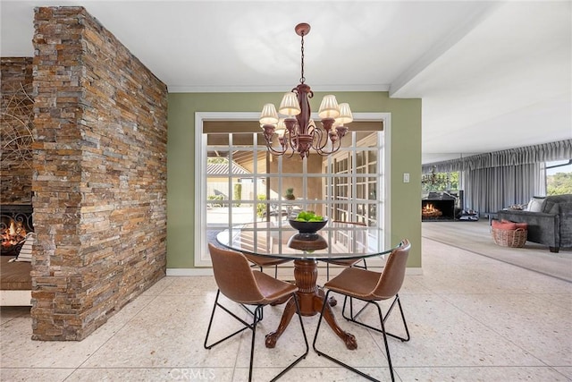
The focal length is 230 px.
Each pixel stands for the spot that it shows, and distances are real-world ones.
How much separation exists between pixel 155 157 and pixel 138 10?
137 centimetres

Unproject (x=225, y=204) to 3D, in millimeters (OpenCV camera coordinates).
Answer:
(-789, 175, 3055)

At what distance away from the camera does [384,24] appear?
1.86 metres

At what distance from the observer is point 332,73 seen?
2.61 meters

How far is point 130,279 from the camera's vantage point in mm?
2152

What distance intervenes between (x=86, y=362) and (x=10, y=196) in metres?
1.97

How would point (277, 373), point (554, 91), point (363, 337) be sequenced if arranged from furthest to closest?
point (554, 91)
point (363, 337)
point (277, 373)

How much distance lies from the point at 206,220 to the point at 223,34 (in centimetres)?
205

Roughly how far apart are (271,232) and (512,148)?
29.3 ft

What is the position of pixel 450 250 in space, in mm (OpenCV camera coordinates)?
(2851, 1035, 4039)

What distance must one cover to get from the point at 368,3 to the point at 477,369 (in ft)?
8.10

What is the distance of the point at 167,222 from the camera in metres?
2.89

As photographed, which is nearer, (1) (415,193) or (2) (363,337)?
(2) (363,337)

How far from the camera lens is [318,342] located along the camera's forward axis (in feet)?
5.35

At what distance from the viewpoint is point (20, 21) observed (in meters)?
1.83

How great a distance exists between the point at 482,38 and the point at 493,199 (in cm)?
823

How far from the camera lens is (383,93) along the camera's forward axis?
2.94 meters

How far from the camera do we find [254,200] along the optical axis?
10.00 ft

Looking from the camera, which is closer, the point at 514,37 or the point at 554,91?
the point at 514,37

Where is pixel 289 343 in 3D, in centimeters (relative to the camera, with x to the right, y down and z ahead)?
(2, 106, 162)

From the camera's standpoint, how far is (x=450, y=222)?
25.7ft

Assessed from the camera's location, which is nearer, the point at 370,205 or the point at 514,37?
the point at 514,37

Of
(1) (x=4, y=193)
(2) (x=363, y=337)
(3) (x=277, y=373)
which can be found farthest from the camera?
(1) (x=4, y=193)
